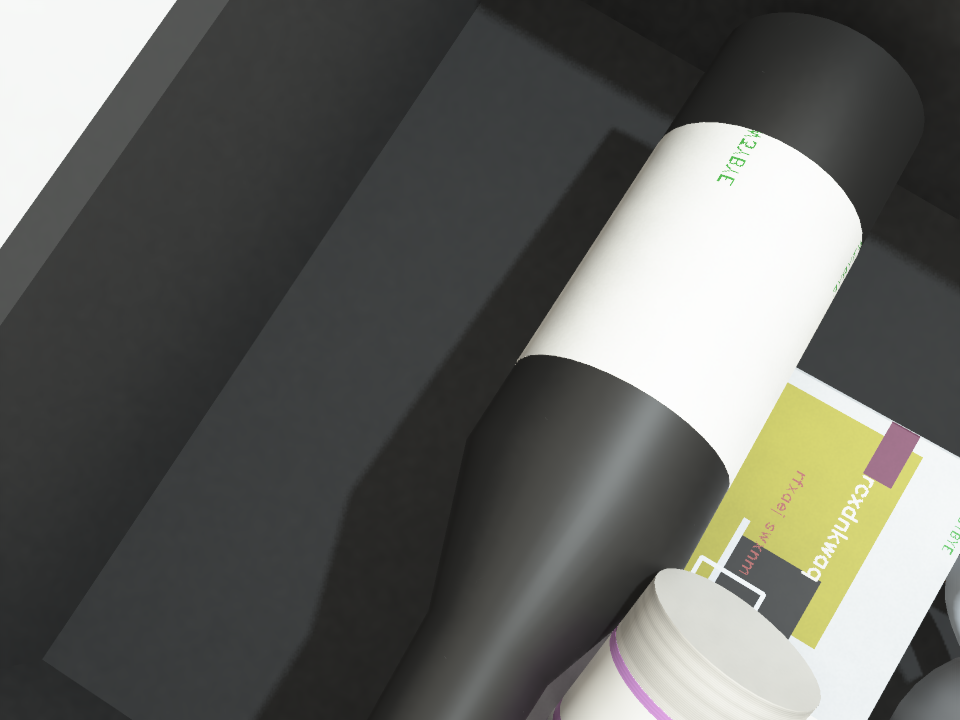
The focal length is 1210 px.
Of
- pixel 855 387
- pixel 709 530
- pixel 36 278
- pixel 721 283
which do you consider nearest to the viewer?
pixel 36 278

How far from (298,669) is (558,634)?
147 millimetres

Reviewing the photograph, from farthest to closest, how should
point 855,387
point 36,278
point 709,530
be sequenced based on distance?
point 855,387 → point 709,530 → point 36,278

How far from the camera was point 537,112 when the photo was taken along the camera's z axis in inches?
16.38

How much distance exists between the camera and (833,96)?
11.88 inches

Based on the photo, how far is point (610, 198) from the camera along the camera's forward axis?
1.348ft

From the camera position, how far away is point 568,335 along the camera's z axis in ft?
0.929

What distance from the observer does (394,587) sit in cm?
39.0

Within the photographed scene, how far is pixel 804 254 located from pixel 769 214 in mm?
13

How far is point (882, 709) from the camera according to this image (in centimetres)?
38.3

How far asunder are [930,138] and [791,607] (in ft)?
0.504

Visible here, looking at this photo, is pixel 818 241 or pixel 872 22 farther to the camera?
pixel 872 22

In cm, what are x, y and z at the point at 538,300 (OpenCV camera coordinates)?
(2.0, -2.0, 40.5)

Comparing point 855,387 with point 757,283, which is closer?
point 757,283

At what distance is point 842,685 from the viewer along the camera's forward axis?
0.315m

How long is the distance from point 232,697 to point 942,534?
21.9 centimetres

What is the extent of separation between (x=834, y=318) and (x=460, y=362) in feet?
0.411

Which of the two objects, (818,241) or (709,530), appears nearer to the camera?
(818,241)

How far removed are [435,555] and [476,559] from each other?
12.5 cm

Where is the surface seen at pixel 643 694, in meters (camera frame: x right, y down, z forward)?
(0.034, 0.069, 0.252)

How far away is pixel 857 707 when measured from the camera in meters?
0.313

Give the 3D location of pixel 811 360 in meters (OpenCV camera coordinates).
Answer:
(0.110, 0.000, 0.402)

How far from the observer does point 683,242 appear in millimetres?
286
